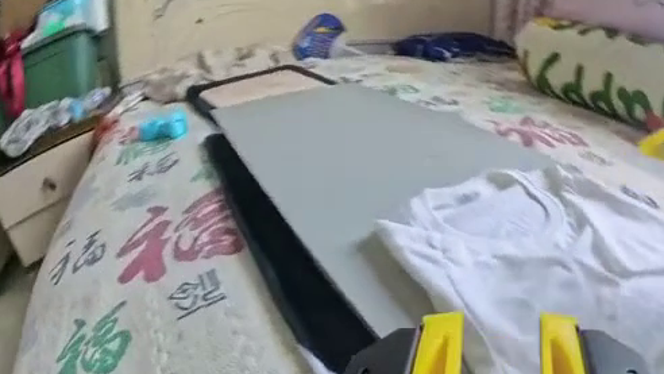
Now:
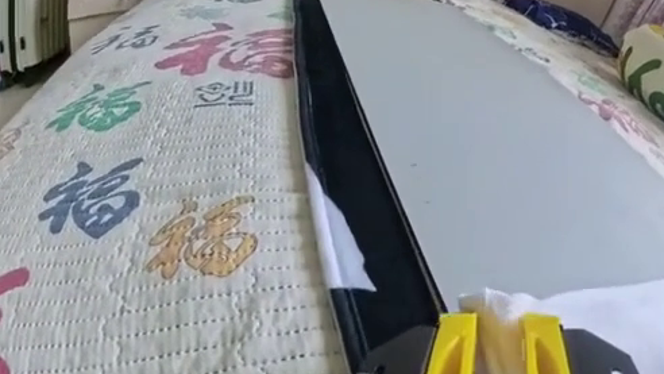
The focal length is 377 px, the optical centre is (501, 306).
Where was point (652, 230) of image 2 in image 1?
[606, 253]
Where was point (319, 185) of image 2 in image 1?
[318, 361]
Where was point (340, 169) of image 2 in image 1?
[329, 336]
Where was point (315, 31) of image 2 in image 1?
[240, 184]
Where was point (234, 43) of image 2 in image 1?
[176, 227]
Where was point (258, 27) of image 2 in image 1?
[189, 198]
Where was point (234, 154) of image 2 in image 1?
[236, 359]
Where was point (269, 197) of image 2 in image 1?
out of view
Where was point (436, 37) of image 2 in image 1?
[348, 133]
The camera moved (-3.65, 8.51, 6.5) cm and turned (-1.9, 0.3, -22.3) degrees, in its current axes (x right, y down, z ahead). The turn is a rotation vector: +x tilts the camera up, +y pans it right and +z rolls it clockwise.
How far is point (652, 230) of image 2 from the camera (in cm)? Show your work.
Same point in image 1: (606, 253)
Lens distortion: too large to triangulate
Depth by eye ≈ 57.4 cm
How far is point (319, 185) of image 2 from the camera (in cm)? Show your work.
Same point in image 1: (318, 361)
Lens distortion: too large to triangulate
Depth by eye ≈ 33.3 cm
